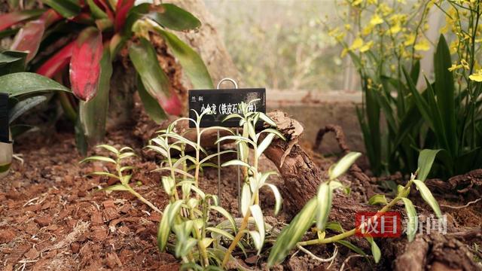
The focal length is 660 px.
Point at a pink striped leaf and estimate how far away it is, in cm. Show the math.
Pixel: (154, 77)
Edge pixels: (135, 44), (175, 114)
Span in pixels = √((175 − 135)² + (114 − 44)²) = 81 px
Physical span ≈ 16.4 cm
Depth = focal length × physical span / span in pixels = 660 × 16.4 / 81 = 133.6 cm
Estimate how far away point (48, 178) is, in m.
1.303
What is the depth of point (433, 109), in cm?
124.0
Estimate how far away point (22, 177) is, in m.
1.308
